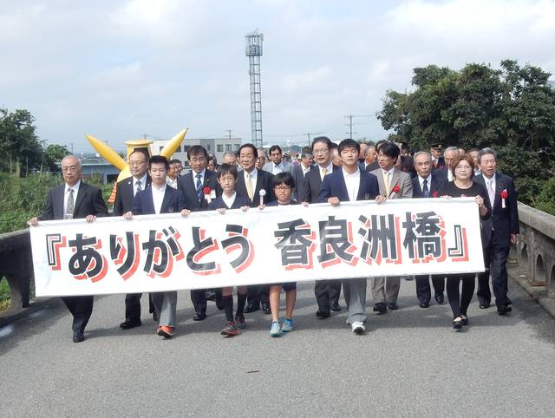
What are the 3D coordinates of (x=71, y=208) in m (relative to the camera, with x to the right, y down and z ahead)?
(-2.29, 0.00, 7.39)

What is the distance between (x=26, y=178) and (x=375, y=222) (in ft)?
41.9

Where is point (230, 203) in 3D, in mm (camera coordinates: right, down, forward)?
(-526, -63, 7395)

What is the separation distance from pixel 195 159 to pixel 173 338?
279 cm

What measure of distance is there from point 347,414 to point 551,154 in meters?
21.0

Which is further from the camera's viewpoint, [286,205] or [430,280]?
[430,280]

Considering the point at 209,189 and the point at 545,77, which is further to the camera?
the point at 545,77

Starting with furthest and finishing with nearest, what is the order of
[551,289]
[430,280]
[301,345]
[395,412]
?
[430,280] > [551,289] > [301,345] > [395,412]

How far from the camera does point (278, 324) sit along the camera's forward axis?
6.81 metres

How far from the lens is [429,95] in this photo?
1033 inches

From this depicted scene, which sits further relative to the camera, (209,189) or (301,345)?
(209,189)

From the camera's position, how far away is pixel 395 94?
123ft

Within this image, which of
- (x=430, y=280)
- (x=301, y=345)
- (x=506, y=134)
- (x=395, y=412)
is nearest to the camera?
(x=395, y=412)

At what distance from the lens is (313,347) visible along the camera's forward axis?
250 inches

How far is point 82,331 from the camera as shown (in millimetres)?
7066

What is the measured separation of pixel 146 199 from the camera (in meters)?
7.32

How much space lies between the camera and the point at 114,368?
232 inches

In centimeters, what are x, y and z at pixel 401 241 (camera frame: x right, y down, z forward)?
(131, 34, 702)

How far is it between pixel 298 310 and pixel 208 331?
57.1 inches

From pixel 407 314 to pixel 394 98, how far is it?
31.2m

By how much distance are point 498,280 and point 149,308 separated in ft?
13.9

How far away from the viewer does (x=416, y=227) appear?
7031 mm

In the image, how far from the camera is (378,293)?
7875 millimetres
